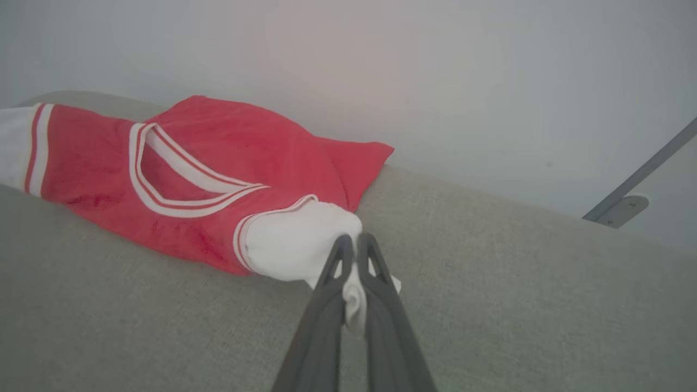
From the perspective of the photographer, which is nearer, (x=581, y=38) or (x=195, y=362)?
(x=195, y=362)

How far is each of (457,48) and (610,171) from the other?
308 mm

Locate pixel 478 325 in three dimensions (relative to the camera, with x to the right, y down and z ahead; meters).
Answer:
(0.107, 0.106, 0.215)

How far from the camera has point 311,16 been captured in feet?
1.137

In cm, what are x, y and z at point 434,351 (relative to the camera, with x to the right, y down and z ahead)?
(6.7, 11.8, 20.1)

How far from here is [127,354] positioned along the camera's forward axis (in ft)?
0.635

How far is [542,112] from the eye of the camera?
0.357m

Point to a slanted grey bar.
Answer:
(636, 180)

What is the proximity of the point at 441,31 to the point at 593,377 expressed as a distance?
0.367m

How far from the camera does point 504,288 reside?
0.776 feet

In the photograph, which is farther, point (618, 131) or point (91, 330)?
point (618, 131)

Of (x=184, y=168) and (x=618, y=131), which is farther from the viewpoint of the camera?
(x=618, y=131)

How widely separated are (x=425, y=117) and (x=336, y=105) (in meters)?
0.141

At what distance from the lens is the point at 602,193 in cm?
42.7

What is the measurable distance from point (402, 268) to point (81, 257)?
11.69 inches

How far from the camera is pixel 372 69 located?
0.378 metres

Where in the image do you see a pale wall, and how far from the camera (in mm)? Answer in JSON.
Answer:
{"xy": [435, 66], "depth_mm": 350}

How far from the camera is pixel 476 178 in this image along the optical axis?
0.470m

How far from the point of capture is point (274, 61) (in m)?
0.409
